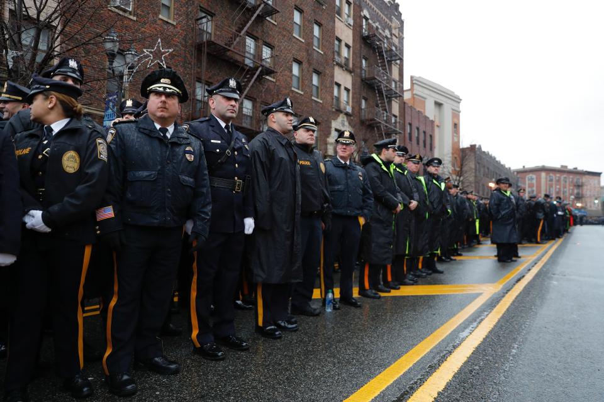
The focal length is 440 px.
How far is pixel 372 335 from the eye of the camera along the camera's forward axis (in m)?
4.52

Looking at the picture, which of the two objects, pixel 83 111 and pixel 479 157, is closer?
pixel 83 111

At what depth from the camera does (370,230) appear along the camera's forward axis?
661cm

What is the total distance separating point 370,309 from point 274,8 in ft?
59.8

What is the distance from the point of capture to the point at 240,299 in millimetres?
6074

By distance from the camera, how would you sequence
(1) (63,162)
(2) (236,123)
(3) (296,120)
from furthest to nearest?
(3) (296,120), (2) (236,123), (1) (63,162)

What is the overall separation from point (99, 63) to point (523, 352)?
1419 centimetres

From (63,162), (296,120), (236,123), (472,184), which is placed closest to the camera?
(63,162)

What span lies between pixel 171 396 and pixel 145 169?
162 cm

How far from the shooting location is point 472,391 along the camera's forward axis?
124 inches

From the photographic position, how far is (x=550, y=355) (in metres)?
4.02

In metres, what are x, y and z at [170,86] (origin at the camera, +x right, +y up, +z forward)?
(-1.05, 0.92, 3.49)

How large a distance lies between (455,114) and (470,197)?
39472 mm

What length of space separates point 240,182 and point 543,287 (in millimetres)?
6148

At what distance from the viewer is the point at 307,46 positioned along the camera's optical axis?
24422 mm

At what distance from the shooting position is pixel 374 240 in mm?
6566

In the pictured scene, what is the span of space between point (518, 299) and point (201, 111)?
14054 mm

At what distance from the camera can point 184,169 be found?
11.3 feet

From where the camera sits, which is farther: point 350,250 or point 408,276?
point 408,276

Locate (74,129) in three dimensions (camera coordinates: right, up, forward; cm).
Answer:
(-158, 50, 302)

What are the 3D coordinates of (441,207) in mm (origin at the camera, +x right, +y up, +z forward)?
(3000, -142, 9383)

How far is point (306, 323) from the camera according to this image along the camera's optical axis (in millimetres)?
4945

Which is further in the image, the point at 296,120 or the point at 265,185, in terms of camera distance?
the point at 296,120
